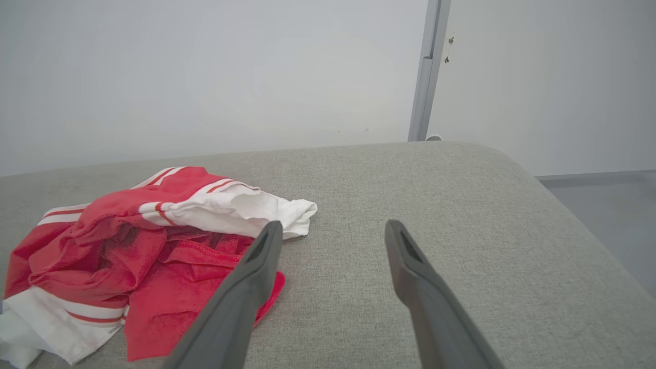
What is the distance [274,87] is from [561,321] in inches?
21.44

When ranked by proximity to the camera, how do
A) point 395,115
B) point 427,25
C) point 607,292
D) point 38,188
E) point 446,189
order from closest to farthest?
point 607,292
point 446,189
point 38,188
point 427,25
point 395,115

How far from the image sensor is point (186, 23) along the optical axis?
1.473ft

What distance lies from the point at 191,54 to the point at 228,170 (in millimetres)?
271

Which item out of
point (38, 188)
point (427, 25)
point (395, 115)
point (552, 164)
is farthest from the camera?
point (552, 164)

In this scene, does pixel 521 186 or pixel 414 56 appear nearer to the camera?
pixel 521 186

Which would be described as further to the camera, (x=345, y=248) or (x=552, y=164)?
(x=552, y=164)

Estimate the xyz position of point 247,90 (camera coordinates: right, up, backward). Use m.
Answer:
(-0.163, 0.195, -0.527)

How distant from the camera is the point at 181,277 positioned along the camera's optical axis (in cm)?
19.9

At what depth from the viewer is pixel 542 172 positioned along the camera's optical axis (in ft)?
2.528

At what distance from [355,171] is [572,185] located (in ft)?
2.921

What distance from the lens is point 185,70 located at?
49.5 cm

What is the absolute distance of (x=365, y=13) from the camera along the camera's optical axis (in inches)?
18.36

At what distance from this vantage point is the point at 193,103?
53.5 centimetres

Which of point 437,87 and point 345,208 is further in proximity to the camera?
point 437,87

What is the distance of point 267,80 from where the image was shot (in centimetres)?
51.9

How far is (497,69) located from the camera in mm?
580

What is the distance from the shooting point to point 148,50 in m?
0.469

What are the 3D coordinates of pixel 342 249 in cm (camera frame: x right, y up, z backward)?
(1.7, -6.6, -25.7)

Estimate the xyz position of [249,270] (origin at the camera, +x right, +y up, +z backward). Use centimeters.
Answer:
(-2.4, -2.7, -7.9)

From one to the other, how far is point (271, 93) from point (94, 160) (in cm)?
46.4

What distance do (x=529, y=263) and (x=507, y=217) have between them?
63 millimetres

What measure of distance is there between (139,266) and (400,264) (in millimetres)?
187
